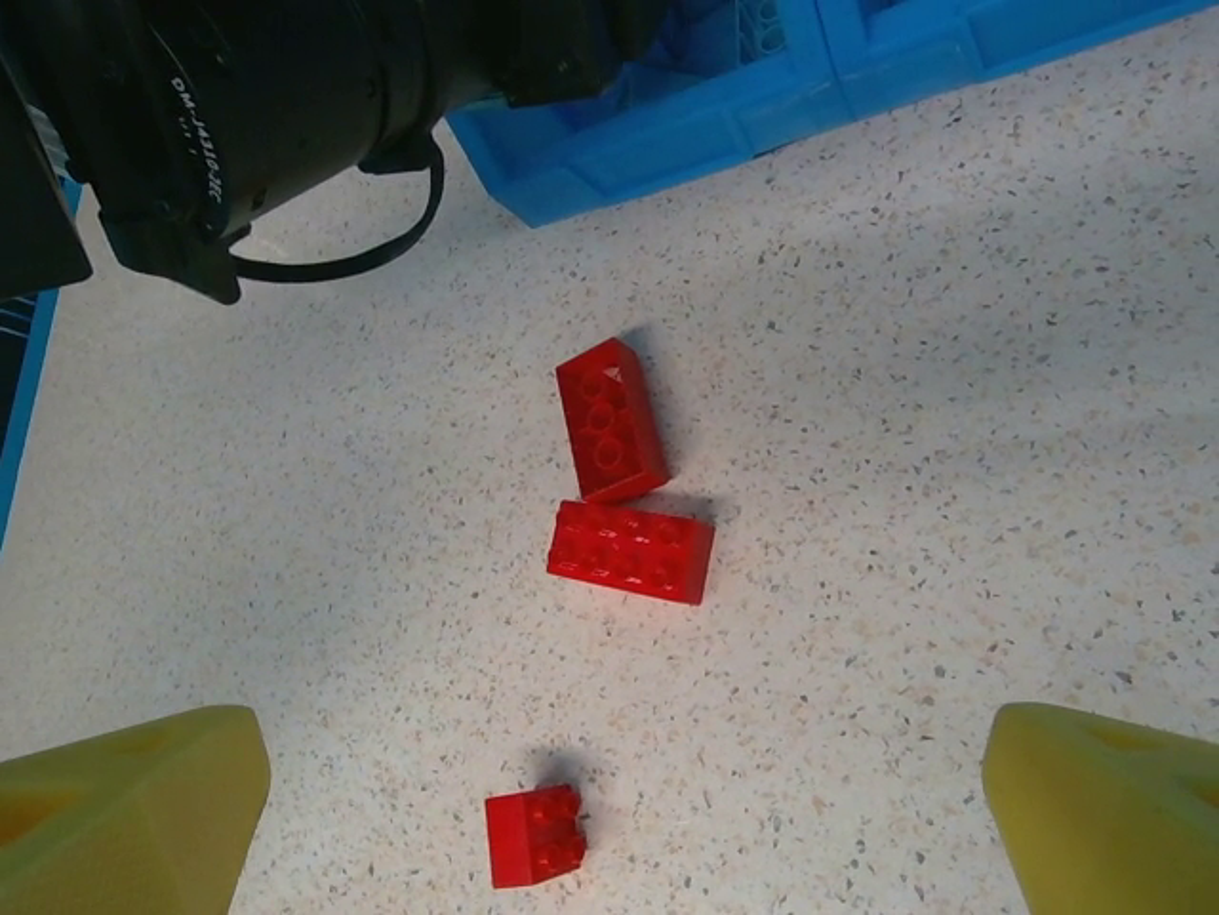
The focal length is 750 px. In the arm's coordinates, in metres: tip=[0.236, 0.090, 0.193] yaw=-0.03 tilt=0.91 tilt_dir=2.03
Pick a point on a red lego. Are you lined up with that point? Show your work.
Red lego: at (606, 410)
Spot straight below the gripper: (915, 717)
Error right in the image ≈ -0.102 m
Error up in the image ≈ 0.121 m
Image right, in the arm's axes = (cos(yaw), sin(yaw)) = (cos(-0.03), sin(-0.03)) = (1.000, -0.030)
Image up, in the arm's axes = (-sin(yaw), cos(yaw)) = (0.030, 1.000)
Move = error right * image right + error up * image up = -0.102 * (1.000, -0.030) + 0.121 * (0.030, 1.000) = (-0.098, 0.124) m
Target = tip + move = (0.236, 0.090) + (-0.098, 0.124) = (0.138, 0.214) m
Distance to move = sqrt((-0.098)^2 + 0.124^2) = 0.158 m
Lined up (within 0.02 m)? 0.158 >= 0.02, so no
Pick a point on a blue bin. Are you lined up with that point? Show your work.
Blue bin: at (743, 77)
Spot straight below the gripper: (915, 717)
Error right in the image ≈ -0.020 m
Error up in the image ≈ 0.222 m
Image right, in the arm's axes = (cos(yaw), sin(yaw)) = (cos(-0.03), sin(-0.03)) = (1.000, -0.030)
Image up, in the arm's axes = (-sin(yaw), cos(yaw)) = (0.030, 1.000)
Move = error right * image right + error up * image up = -0.020 * (1.000, -0.030) + 0.222 * (0.030, 1.000) = (-0.013, 0.223) m
Target = tip + move = (0.236, 0.090) + (-0.013, 0.223) = (0.223, 0.313) m
Distance to move = sqrt((-0.013)^2 + 0.223^2) = 0.223 m
Lined up (within 0.02 m)? 0.223 >= 0.02, so no
